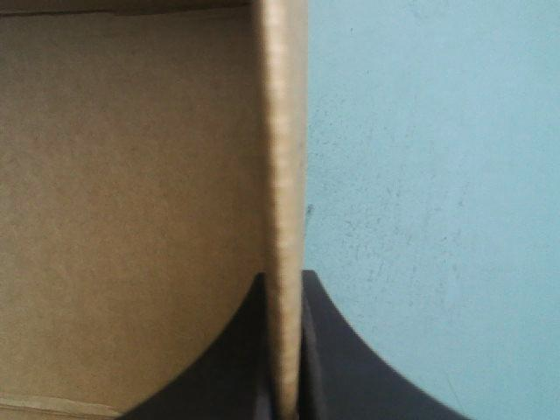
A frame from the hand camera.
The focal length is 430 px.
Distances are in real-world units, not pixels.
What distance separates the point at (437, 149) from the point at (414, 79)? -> The vector from the point at (437, 149) to the point at (414, 79) has a length of 3.3 in.
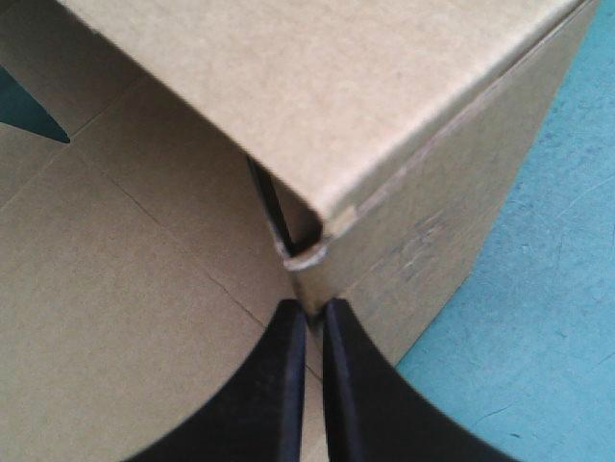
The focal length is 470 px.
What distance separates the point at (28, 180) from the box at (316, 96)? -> The vector from the point at (28, 180) to the box at (316, 96) has a length of 12.8 in.
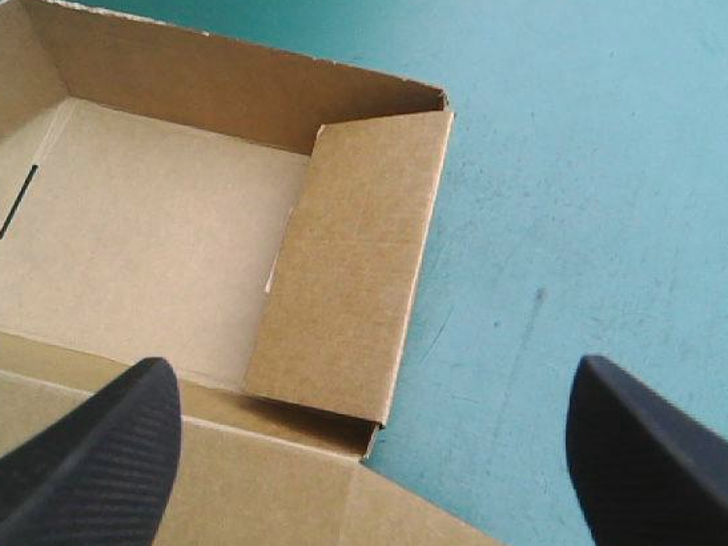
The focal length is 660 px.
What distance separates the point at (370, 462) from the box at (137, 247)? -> The vector from the point at (370, 462) to the box at (137, 247) has a length of 8.2 in.
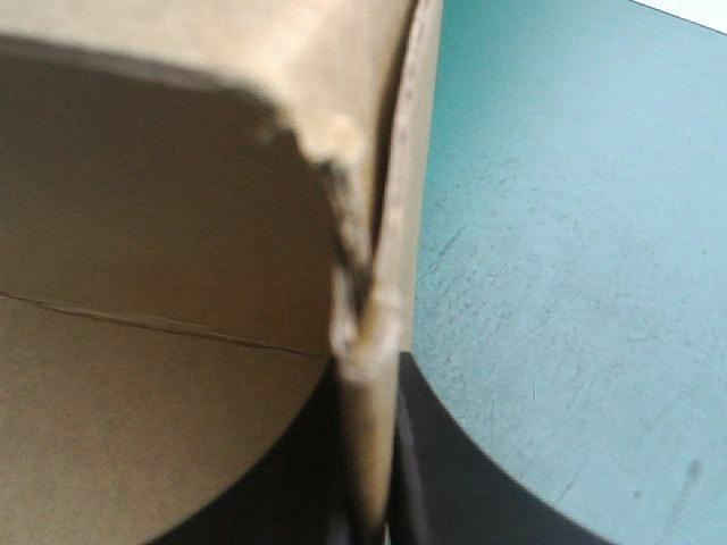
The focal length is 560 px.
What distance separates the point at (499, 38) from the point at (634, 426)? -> The vector from the point at (499, 38) to the point at (634, 426) has a length of 12.7 in.
